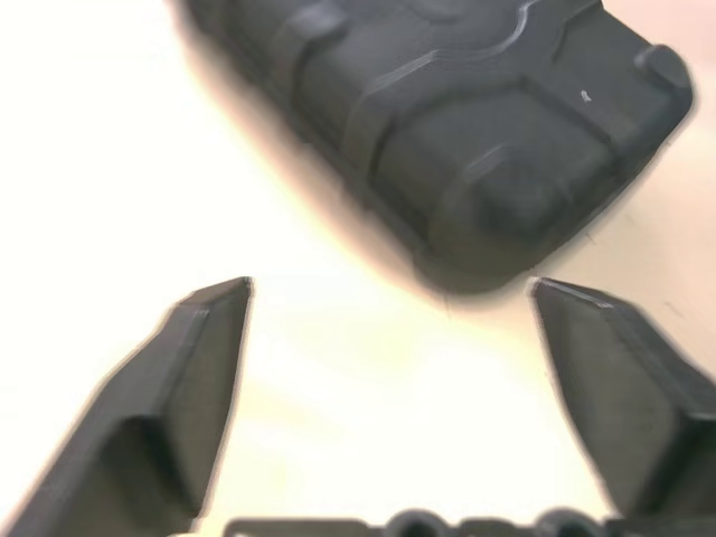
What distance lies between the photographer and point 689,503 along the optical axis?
6.1cm

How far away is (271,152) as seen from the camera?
0.212m

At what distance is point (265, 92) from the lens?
19.8 centimetres

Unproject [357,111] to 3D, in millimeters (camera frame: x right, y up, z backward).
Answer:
(-1, 58, -161)

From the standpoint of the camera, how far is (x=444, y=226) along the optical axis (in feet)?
0.487

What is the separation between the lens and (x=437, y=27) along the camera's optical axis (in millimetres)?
173

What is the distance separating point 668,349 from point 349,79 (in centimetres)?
13.6

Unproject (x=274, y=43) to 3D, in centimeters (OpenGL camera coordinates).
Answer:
(-3.4, 9.3, -17.9)

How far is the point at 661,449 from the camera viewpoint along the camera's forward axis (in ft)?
0.202

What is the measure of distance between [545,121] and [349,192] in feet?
0.286

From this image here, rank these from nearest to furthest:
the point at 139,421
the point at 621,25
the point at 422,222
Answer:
the point at 139,421
the point at 422,222
the point at 621,25

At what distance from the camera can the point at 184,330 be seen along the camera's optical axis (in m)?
0.070

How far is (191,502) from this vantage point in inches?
2.69

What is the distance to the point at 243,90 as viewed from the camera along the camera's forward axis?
22.6cm

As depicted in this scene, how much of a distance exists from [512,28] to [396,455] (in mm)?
170

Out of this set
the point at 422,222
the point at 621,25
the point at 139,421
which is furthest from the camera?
the point at 621,25

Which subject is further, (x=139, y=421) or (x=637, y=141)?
(x=637, y=141)

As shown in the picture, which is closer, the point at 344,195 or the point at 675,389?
the point at 675,389

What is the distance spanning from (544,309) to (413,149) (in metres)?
0.077

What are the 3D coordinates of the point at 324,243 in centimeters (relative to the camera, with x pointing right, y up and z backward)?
(-1.5, 1.2, -19.2)

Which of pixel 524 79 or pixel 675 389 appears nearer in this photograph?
pixel 675 389

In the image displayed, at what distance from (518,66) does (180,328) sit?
6.16 inches
